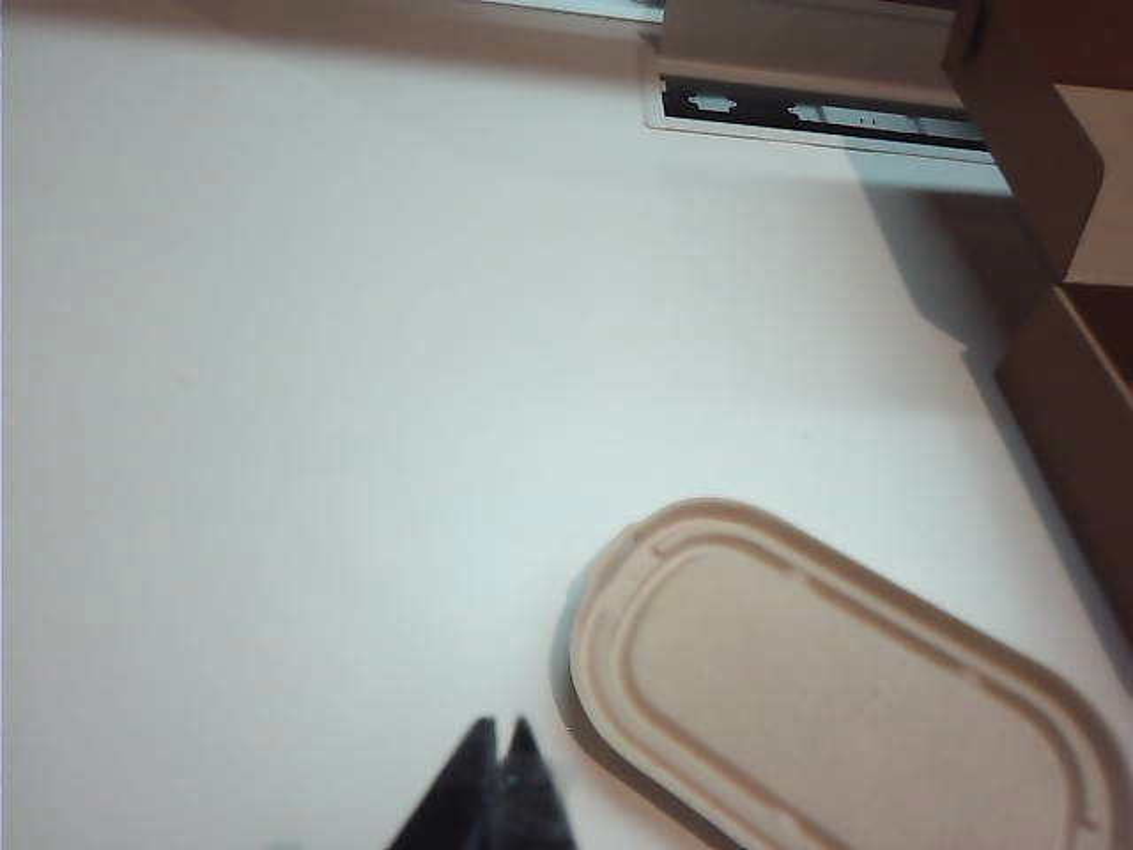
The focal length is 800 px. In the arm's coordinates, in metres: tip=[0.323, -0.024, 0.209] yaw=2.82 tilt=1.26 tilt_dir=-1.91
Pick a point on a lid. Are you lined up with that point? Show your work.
Lid: at (832, 680)
Spot straight below the gripper: below the image
Offset right in the image ≈ 0.117 m
Offset up in the image ≈ 0.099 m
Image right, in the arm's axes = (cos(yaw), sin(yaw)) = (cos(2.82), sin(2.82)) = (-0.949, 0.316)
Image up, in the arm's axes = (-sin(yaw), cos(yaw)) = (-0.316, -0.949)
Move = offset right × image right + offset up × image up = 0.117 × (-0.949, 0.316) + 0.099 × (-0.316, -0.949) = (-0.142, -0.057) m
Goal = tip + move = (0.323, -0.024) + (-0.142, -0.057) = (0.181, -0.081) m
Length of the move = √((-0.142)² + (-0.057)²) = 0.153 m
Lined up (within 0.02 m)? 0.153 ≥ 0.02, so no
